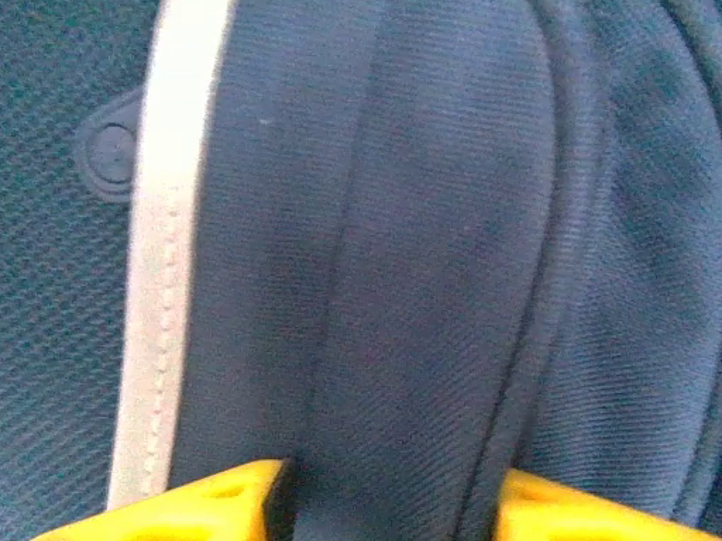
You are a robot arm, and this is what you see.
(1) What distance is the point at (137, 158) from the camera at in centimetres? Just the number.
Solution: 8.7
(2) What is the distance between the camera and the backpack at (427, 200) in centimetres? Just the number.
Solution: 8.7
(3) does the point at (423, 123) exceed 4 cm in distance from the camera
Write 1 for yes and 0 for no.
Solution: 1
